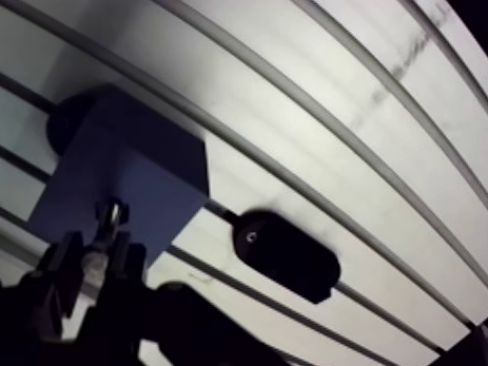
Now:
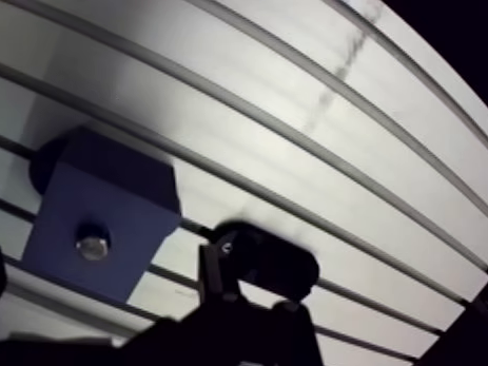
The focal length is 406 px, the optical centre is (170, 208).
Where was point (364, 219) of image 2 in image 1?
[393, 227]
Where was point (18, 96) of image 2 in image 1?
[47, 44]
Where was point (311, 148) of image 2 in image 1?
[353, 145]
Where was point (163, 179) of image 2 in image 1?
[195, 156]
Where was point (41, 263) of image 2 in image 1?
[49, 227]
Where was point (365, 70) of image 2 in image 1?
[422, 73]
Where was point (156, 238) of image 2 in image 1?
[181, 220]
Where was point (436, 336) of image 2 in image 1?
[437, 355]
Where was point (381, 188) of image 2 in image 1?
[415, 197]
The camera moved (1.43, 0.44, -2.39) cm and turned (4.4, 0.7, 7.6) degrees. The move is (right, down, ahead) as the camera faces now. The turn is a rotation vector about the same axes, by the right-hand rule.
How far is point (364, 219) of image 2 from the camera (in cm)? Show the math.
Same point in image 1: (393, 227)
Lens distortion: too large to triangulate
Estimated depth: about 31.9 cm
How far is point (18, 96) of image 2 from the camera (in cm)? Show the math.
Same point in image 1: (47, 44)
Lens distortion: too large to triangulate
Estimated depth: about 26.1 cm
